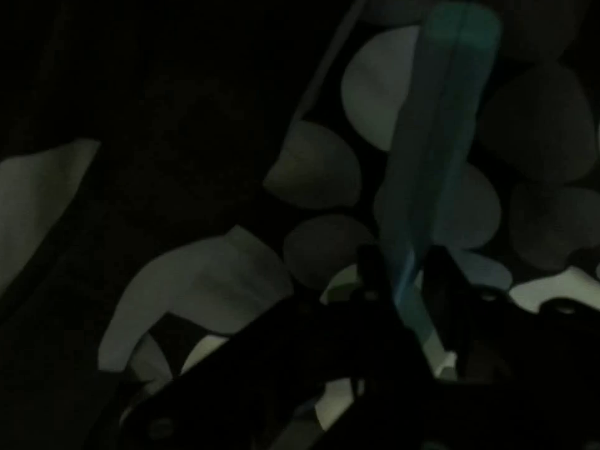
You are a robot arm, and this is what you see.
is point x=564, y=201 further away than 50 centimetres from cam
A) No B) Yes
A)

